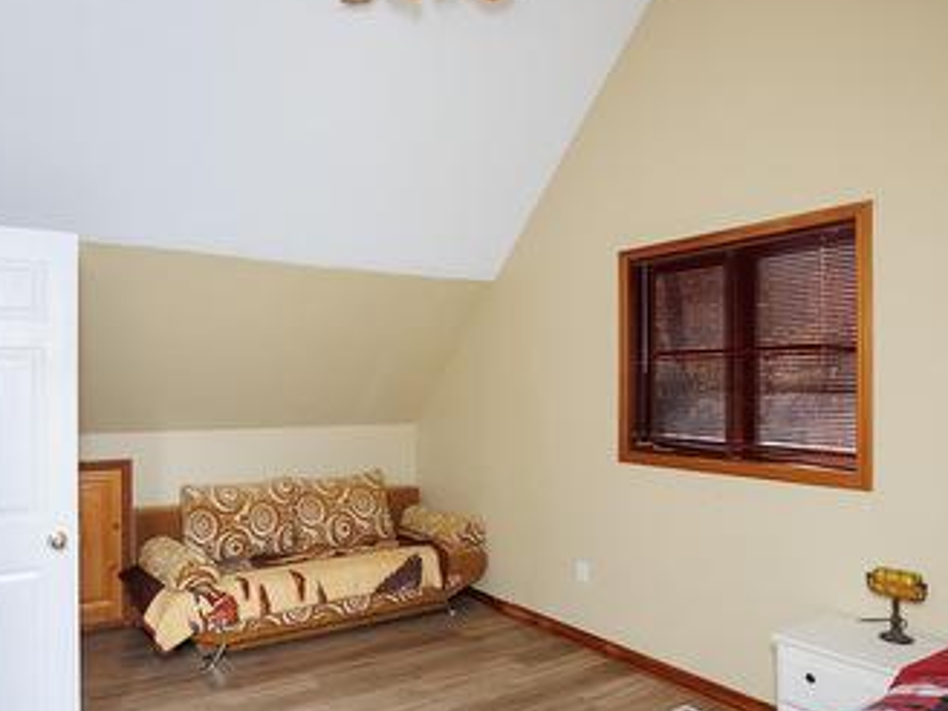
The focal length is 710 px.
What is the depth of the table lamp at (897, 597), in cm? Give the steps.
Opposite edges: (896, 567), (896, 645)
Real size ~ 27.6 cm
Size in pixels = 645 - 567 = 78 px
Depth = focal length * real size / size in pixels = 710 * 27.6 / 78 = 251.2 cm
